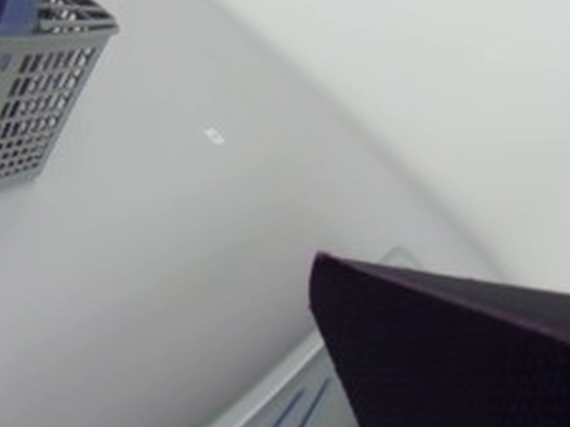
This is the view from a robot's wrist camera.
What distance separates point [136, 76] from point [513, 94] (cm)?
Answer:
Roughly 43.0 centimeters.
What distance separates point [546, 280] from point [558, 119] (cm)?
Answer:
Roughly 19.2 centimeters.
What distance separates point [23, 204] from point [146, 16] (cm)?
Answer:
Roughly 37.3 centimeters.
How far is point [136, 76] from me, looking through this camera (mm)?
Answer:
501 millimeters from the camera.
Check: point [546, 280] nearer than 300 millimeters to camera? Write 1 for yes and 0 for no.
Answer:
0
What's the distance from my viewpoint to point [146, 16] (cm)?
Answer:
It's about 61.5 centimeters away.
